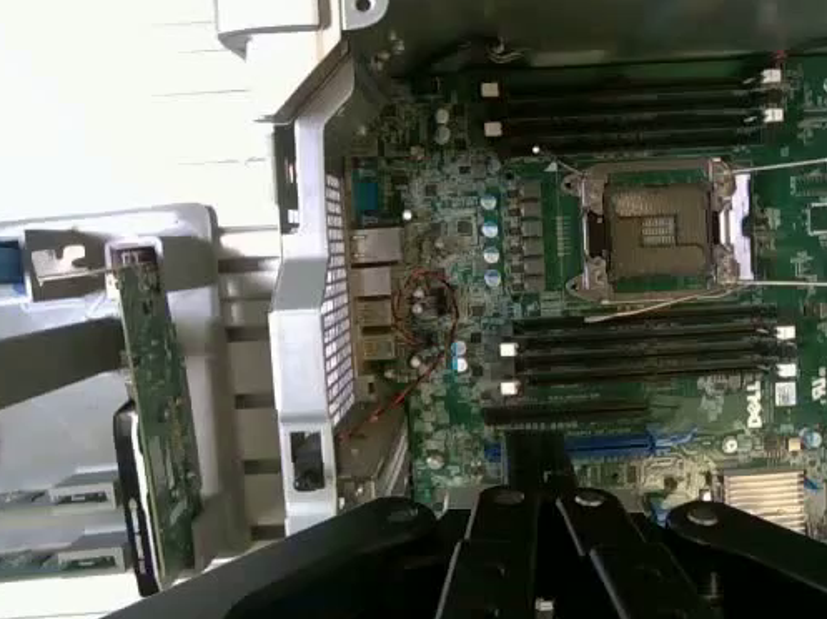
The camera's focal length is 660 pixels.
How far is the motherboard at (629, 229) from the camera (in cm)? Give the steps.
True size ~ 24.1 cm
Edge pixels: (623, 66), (640, 498)
Apparent size = sqrt((640 - 623)**2 + (498 - 66)**2) = 432 px
Distance = focal length * true size / apparent size = 660 * 24.1 / 432 = 36.8 cm
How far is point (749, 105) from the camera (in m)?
0.35
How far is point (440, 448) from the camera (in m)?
0.37
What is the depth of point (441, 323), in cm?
36.2
